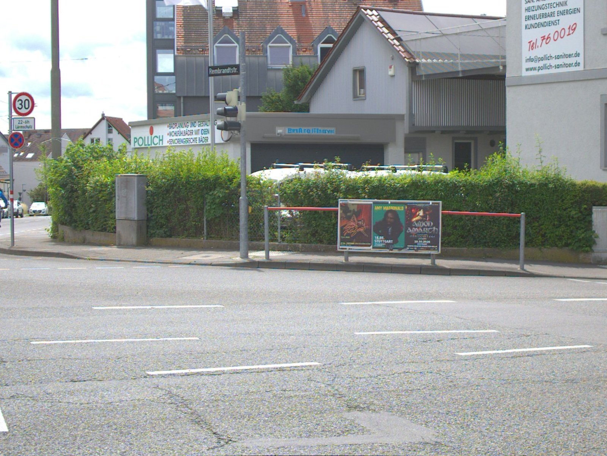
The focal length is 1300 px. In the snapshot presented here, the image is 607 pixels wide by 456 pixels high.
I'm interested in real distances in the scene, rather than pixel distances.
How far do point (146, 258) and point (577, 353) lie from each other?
594 inches

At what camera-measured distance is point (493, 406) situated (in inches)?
352

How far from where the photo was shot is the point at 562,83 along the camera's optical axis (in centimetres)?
3178

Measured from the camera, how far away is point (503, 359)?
11.0 m

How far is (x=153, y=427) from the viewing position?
7.81 metres

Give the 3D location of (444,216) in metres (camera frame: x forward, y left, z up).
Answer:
(23.00, -2.49, 0.20)

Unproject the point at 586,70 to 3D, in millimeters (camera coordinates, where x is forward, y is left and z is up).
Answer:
(31129, -6786, 3738)

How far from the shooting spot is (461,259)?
78.0 ft

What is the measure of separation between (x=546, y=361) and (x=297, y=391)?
259cm

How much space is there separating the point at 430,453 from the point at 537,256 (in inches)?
685

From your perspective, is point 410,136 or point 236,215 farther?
point 410,136

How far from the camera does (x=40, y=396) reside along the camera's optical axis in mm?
8578

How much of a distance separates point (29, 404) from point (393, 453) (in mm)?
2508

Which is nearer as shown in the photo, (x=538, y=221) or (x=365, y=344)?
(x=365, y=344)

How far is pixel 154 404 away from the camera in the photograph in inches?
333

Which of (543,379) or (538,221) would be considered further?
(538,221)

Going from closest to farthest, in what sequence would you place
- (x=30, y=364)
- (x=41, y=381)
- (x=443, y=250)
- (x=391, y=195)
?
(x=41, y=381) → (x=30, y=364) → (x=443, y=250) → (x=391, y=195)

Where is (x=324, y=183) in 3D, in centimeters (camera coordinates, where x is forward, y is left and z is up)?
(2553, -41, 87)

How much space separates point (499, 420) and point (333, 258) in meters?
15.2

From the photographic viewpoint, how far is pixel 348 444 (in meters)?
7.51

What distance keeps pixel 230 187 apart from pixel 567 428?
62.0 feet

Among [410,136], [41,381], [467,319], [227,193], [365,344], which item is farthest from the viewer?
[410,136]

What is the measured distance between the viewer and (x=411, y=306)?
607 inches
